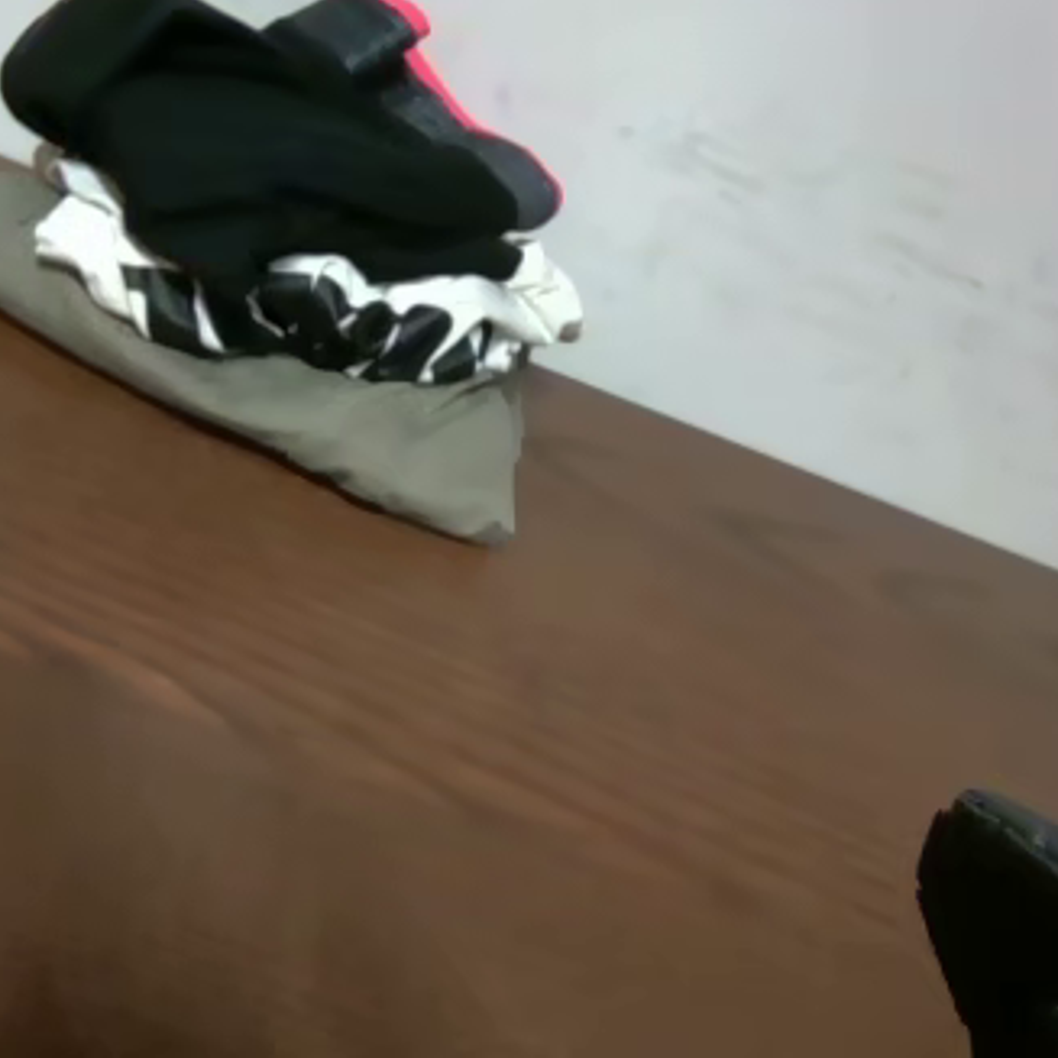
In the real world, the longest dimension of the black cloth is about 20 cm.
